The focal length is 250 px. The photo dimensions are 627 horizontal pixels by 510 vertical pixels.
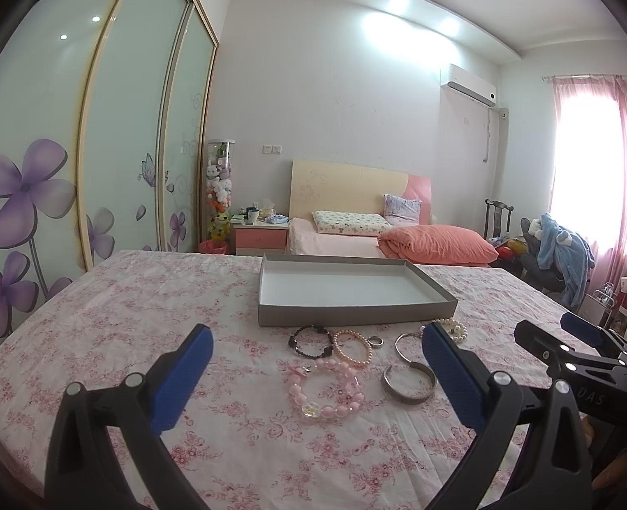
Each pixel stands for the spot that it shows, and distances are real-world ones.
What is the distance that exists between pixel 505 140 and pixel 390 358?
3.568m

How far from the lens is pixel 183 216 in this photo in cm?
189.2

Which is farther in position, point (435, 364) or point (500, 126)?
point (500, 126)

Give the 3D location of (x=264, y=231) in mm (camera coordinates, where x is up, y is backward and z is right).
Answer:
(202, -2111, -414)

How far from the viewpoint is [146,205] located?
1264 mm

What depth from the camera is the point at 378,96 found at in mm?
2184

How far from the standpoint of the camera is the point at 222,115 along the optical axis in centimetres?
205.8

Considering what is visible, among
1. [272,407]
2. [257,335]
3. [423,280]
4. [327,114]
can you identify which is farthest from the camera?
[327,114]

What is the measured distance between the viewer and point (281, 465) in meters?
0.150

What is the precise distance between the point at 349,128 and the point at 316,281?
2235 mm

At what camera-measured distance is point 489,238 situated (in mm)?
2403

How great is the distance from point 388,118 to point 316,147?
2.754ft

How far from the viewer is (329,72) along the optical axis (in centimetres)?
205.0

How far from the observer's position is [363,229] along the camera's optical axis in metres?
2.045

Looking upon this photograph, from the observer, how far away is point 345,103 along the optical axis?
2.179 m

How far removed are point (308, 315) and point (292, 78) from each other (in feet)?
8.130

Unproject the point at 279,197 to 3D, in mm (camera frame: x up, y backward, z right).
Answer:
(559, -2401, -332)

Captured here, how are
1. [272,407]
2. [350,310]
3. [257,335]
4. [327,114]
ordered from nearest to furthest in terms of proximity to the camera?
[272,407] < [257,335] < [350,310] < [327,114]

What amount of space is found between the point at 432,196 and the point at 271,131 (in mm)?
1889

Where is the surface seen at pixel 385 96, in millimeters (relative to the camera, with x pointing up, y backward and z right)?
(1662, -2190, 739)

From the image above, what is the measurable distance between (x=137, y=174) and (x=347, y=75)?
2131 mm

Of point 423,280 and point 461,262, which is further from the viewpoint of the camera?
point 461,262

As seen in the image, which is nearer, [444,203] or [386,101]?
[386,101]
